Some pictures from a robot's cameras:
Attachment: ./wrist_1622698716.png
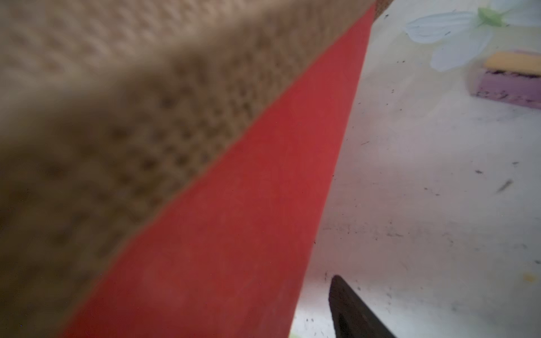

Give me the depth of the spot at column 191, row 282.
6 centimetres
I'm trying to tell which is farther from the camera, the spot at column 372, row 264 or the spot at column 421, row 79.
the spot at column 421, row 79
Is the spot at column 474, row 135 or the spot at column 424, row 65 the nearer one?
the spot at column 474, row 135
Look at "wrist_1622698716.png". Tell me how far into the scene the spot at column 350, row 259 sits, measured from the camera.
16 centimetres
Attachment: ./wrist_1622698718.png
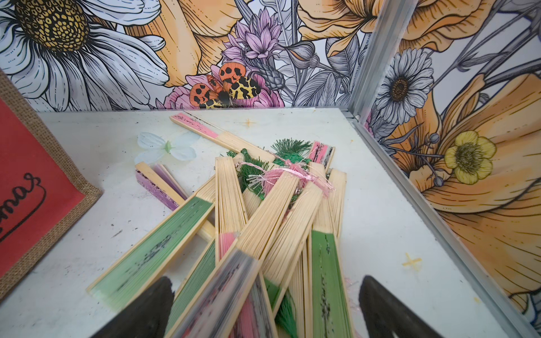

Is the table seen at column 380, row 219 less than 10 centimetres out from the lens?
nope
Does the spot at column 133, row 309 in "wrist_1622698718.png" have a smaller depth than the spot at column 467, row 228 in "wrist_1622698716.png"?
yep
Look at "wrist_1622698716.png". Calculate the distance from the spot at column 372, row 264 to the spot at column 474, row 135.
11 centimetres
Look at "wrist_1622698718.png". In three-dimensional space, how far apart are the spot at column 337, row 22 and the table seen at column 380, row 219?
34 centimetres
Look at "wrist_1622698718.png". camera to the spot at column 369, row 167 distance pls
29 centimetres
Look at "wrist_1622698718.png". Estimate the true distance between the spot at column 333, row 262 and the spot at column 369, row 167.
18 centimetres
